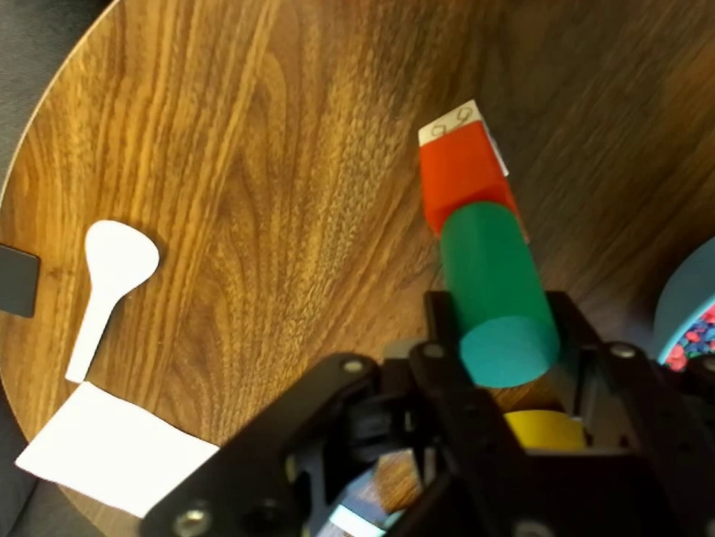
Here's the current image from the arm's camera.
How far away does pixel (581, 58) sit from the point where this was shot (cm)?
The distance between the lens and pixel (581, 58) is 24.1 cm.
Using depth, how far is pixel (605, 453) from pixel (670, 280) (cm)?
The segment joining pixel (605, 453) and pixel (670, 280) has a length of 24.2 cm.
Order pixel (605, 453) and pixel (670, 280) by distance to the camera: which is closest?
Comparing how far pixel (605, 453) and pixel (670, 280) are from the camera, the nearer is pixel (605, 453).
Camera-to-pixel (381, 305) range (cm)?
From the lens, pixel (381, 305) is about 33.0 cm away.
